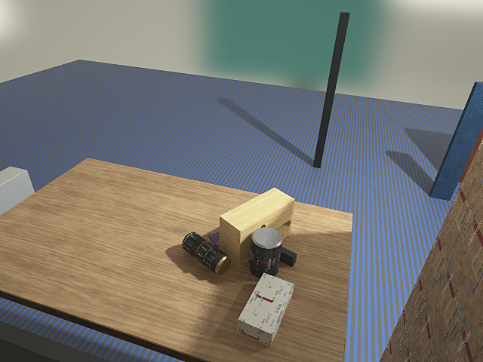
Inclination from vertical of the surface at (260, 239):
89 degrees
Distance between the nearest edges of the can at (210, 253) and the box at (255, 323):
89 mm
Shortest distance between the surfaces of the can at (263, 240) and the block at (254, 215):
6 mm
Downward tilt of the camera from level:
32 degrees
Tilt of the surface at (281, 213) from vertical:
0 degrees
